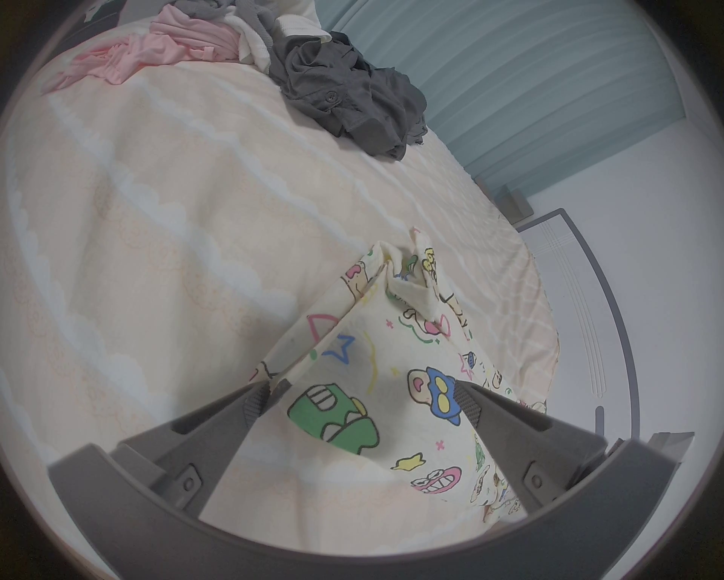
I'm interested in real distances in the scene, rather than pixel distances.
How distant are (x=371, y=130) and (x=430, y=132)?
77.9 cm

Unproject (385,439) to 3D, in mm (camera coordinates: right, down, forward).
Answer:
(14, 84, 93)

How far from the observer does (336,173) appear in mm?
179

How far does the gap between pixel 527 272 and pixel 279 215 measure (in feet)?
2.67

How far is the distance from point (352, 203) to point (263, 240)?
0.322 feet

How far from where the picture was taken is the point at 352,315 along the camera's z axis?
0.13 m

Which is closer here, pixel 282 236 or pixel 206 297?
pixel 206 297

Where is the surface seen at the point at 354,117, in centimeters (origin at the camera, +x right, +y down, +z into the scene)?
(-0.7, -18.8, 17.0)

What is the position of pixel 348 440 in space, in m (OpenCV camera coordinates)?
(-0.007, 0.078, 0.086)

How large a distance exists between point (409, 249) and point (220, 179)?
0.19 meters

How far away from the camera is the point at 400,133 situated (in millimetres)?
277

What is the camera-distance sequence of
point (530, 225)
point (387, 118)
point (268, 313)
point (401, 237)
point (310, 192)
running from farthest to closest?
point (530, 225) > point (387, 118) > point (401, 237) > point (310, 192) > point (268, 313)

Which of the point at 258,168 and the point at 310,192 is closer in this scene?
the point at 258,168

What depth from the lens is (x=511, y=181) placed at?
1168 mm

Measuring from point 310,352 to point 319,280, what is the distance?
1.82 inches

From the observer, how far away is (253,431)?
75 mm

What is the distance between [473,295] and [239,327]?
323mm

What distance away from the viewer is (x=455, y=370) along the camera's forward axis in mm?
152

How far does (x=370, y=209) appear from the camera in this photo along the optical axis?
0.19m

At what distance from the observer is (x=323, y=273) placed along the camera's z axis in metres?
0.13

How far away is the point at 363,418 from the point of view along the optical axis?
9.6 centimetres

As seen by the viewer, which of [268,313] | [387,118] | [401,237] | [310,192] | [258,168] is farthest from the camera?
[387,118]

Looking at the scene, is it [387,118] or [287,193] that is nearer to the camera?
[287,193]
